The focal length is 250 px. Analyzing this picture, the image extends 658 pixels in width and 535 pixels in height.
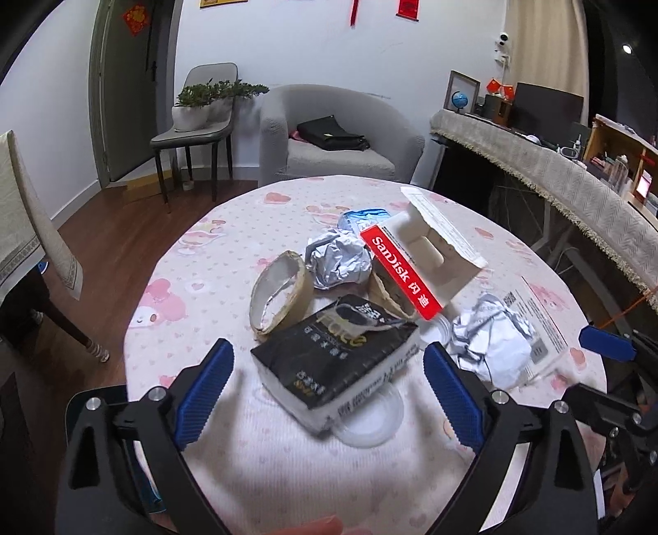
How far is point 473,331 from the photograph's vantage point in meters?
0.123

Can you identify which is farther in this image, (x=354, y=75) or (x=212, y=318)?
(x=354, y=75)

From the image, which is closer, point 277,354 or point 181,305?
point 277,354

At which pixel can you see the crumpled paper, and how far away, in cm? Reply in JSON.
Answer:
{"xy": [489, 350], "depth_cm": 11.0}

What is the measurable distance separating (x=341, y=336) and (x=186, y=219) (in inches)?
52.07

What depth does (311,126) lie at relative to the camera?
1.159 m

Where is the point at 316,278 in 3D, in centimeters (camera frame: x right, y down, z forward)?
(-0.7, 0.4, 17.3)

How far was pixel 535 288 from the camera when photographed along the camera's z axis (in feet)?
0.741

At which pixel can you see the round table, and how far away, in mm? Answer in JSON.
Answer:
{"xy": [172, 288], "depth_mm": 164}

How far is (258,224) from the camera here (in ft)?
0.786

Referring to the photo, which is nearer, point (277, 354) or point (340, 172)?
point (277, 354)

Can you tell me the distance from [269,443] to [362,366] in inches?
2.43

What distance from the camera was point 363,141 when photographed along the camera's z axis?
1132 millimetres

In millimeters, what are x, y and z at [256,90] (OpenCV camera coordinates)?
(-378, -979, 1059)

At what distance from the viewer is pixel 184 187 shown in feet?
4.660

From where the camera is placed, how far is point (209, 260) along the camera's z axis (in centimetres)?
19.3

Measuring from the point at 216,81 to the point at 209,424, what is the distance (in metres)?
1.604

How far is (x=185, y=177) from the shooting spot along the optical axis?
4.860 ft

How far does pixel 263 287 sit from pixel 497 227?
1.205 ft
